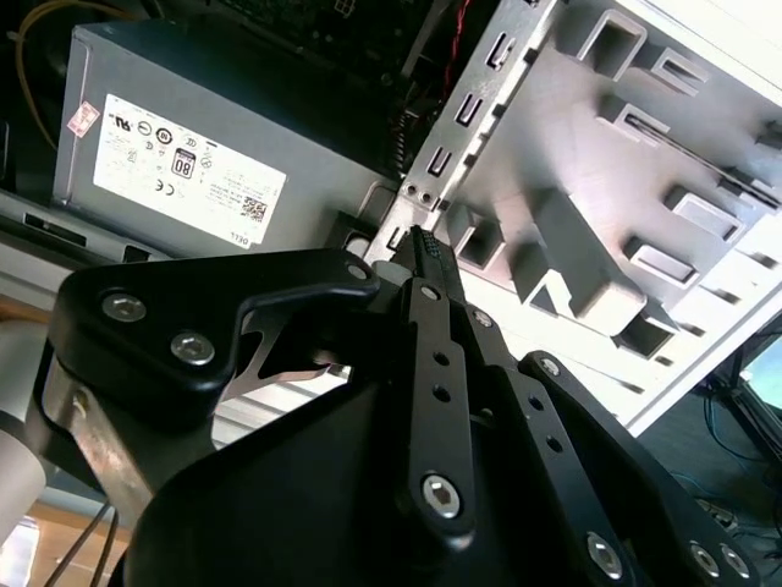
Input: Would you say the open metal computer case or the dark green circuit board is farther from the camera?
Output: the open metal computer case
